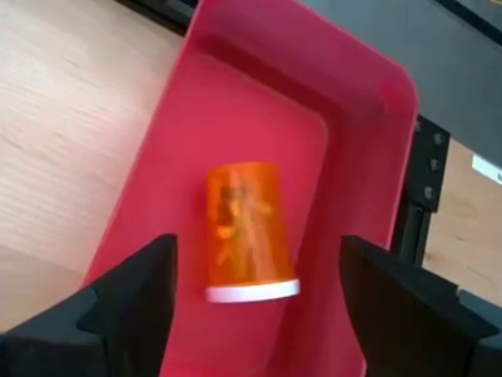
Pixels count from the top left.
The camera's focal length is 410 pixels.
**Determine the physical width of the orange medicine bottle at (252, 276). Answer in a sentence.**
The width across the orange medicine bottle at (252, 276) works out to 1.6 inches.

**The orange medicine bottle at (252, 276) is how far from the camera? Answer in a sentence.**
The orange medicine bottle at (252, 276) lies at roughly 7.7 inches from the camera.

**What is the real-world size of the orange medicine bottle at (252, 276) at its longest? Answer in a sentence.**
The estimated length of the orange medicine bottle at (252, 276) is 2.7 inches.

